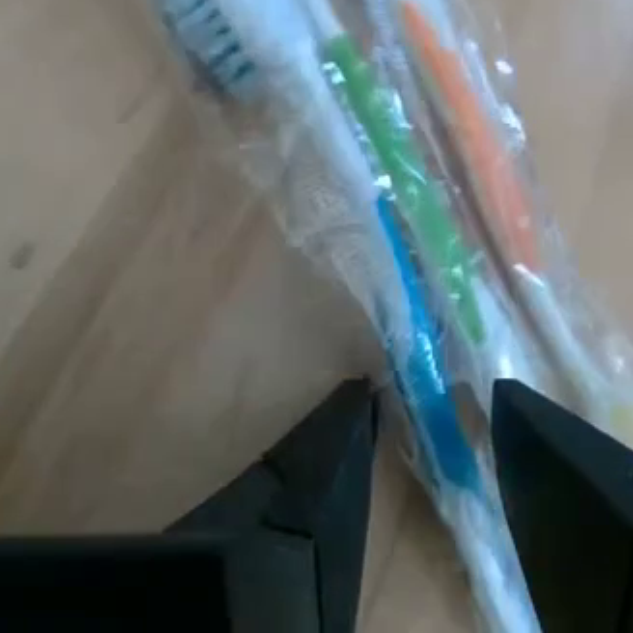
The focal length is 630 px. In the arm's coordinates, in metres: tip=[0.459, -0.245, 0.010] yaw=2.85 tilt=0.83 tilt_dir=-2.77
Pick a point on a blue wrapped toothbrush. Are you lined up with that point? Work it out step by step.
Blue wrapped toothbrush: pixel (410, 356)
Where the gripper would land if lowered vertically: (425, 401)
Offset right in the image ≈ -0.003 m
Offset up in the image ≈ 0.007 m
Image right, in the arm's axes = (cos(yaw), sin(yaw)) = (cos(2.85), sin(2.85)) = (-0.958, 0.287)
Image up, in the arm's axes = (-sin(yaw), cos(yaw)) = (-0.287, -0.958)
Move = offset right × image right + offset up × image up = -0.003 × (-0.958, 0.287) + 0.007 × (-0.287, -0.958) = (0.001, -0.008) m
New position = tip + move = (0.459, -0.245) + (0.001, -0.008) = (0.460, -0.253) m
Distance to move = √(0.001² + (-0.008)²) = 0.008 m
Lined up (within 0.02 m)? 0.008 < 0.02, so yes
